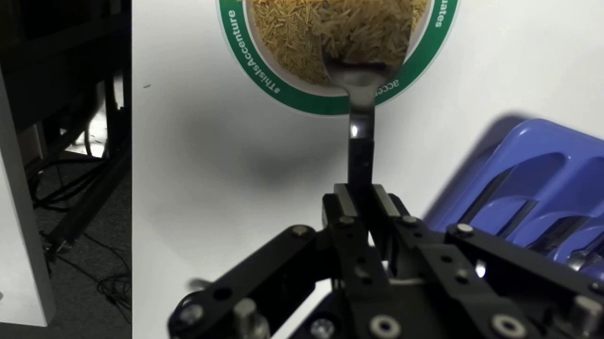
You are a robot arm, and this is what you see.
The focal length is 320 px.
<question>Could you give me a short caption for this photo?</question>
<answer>A black robotic gripper holds a metal utensil over a round container of brown grains on a white surface.</answer>
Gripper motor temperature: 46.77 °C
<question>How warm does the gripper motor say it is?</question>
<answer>The gripper motor temperature reads 46.77 °C.</answer>
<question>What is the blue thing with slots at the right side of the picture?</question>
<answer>It looks like a blue plastic cutlery tray with several compartments.</answer>
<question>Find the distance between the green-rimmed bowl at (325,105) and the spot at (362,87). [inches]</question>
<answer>4.0 inches</answer>
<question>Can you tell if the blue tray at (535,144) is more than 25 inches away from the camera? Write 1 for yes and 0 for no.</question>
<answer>0</answer>
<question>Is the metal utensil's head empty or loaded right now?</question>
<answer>Loaded with grains</answer>
